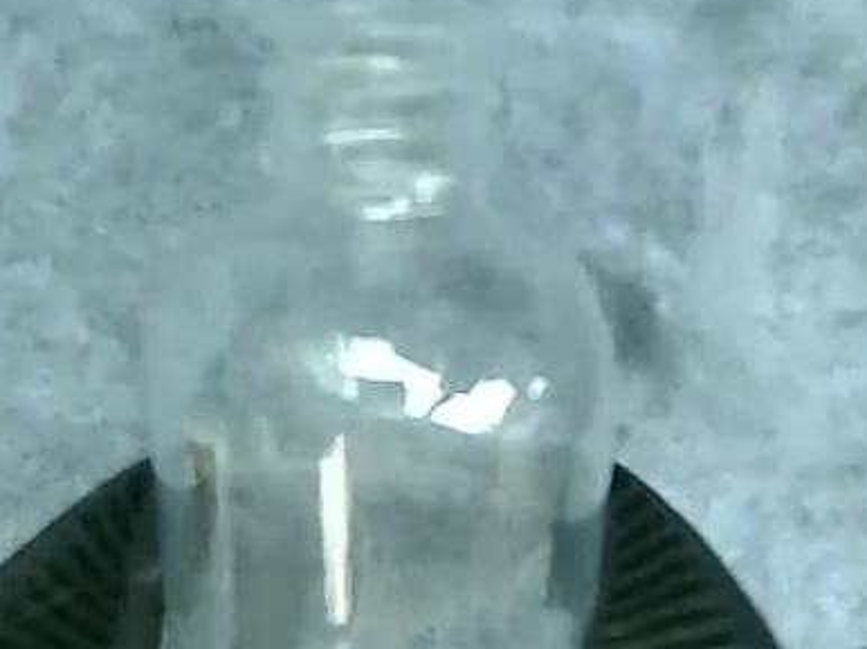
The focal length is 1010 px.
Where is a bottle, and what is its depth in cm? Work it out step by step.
Location: (380, 396)
Edge pixels: (151, 414), (612, 414)
Size in pixels = 612 - 151 = 461 px
Actual size ≈ 5.1 cm
Distance = focal length * actual size / size in pixels = 1010 * 5.1 / 461 = 11.2 cm
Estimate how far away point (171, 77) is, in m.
0.101
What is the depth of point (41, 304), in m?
0.114
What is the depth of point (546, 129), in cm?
10.3
